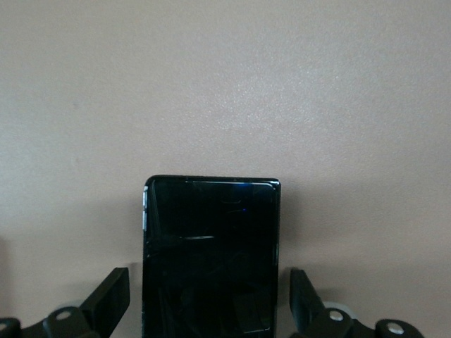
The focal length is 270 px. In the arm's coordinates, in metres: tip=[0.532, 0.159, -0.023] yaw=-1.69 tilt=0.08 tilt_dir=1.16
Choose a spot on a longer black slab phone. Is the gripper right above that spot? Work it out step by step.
Longer black slab phone: pixel (210, 243)
Spot straight below the gripper: (210, 275)
Error right in the image ≈ 0.004 m
Error up in the image ≈ 0.028 m
Image right, in the arm's axes = (cos(yaw), sin(yaw)) = (cos(-1.69), sin(-1.69)) = (-0.119, -0.993)
Image up, in the arm's axes = (-sin(yaw), cos(yaw)) = (0.993, -0.119)
Move = error right * image right + error up * image up = 0.004 * (-0.119, -0.993) + 0.028 * (0.993, -0.119) = (0.027, -0.007) m
Target = tip + move = (0.532, 0.159) + (0.027, -0.007) = (0.559, 0.152) m
Length of the move = sqrt(0.027^2 + (-0.007)^2) = 0.028 m
Lined up (within 0.02 m)? 0.028 >= 0.02, so no
